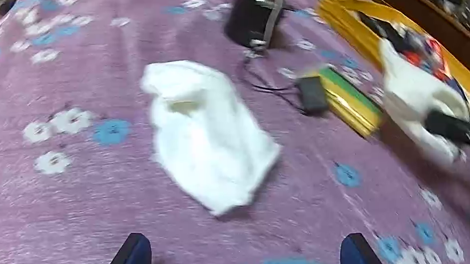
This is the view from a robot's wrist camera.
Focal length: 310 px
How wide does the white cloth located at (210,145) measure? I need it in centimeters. 6.5
